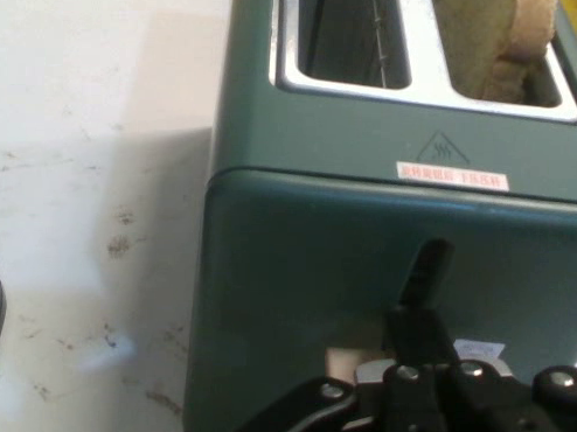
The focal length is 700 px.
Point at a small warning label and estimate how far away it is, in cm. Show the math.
Position in the image: (410, 171)
Endpoints: (397, 169), (508, 183)
Size in pixels = sqrt((508 - 397)^2 + (183 - 169)^2) = 112 px
True size ≈ 3.0 cm
Depth = focal length * true size / size in pixels = 700 * 3.0 / 112 = 18.8 cm
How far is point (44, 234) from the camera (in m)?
0.35
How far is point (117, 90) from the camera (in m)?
0.43
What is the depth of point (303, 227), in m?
0.18
